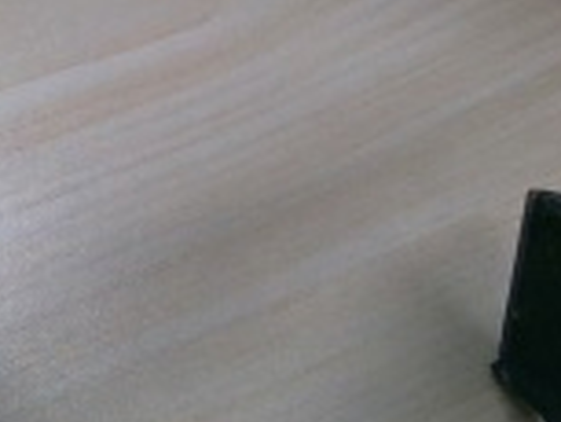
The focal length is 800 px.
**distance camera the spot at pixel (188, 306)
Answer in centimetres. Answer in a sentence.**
The spot at pixel (188, 306) is at a depth of 10.5 centimetres.

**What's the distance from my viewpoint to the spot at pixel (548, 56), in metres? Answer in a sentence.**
The z-distance from the camera to the spot at pixel (548, 56) is 0.136 metres.

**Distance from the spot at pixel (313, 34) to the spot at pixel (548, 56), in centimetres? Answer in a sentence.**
Measured in 3D, the distance from the spot at pixel (548, 56) to the spot at pixel (313, 34) is 3.7 centimetres.

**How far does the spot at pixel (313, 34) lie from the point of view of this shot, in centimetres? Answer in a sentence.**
The spot at pixel (313, 34) sits 13.0 centimetres from the camera.

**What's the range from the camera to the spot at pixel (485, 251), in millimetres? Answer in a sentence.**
The distance from the camera to the spot at pixel (485, 251) is 117 millimetres.

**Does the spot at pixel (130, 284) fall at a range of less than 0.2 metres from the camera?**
yes

